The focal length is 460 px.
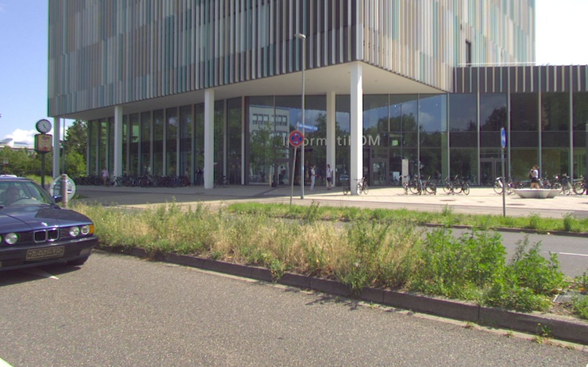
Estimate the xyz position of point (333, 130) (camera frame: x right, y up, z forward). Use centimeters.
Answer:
(330, 440, 3868)

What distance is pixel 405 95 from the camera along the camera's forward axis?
129 ft

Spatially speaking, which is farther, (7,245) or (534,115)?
(534,115)

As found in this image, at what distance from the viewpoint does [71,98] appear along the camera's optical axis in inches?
2066

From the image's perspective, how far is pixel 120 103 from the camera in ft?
149

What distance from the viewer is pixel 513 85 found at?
38229 mm

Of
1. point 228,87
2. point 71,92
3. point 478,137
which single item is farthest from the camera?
point 71,92

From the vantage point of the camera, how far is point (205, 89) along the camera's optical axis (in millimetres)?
36972

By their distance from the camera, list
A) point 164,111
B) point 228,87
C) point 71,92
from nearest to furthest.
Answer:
1. point 228,87
2. point 164,111
3. point 71,92

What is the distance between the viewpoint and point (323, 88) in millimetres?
36511

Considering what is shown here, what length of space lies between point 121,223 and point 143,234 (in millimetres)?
1363

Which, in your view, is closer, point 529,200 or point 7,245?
point 7,245

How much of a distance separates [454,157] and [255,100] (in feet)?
91.3

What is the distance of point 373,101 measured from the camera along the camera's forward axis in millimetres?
42022

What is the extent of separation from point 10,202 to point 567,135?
40.9 metres

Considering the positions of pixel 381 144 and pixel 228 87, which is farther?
pixel 381 144

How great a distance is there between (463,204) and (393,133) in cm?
1968

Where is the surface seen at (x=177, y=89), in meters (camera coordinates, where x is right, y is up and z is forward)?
(-10.07, 7.94, 39.73)

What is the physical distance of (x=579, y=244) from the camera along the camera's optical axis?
9.82 m

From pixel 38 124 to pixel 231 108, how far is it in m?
18.5

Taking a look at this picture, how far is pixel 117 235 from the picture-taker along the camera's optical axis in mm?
8573

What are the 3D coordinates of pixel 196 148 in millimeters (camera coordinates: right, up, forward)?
(-9693, 3451, 46067)

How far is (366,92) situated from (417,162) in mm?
7326
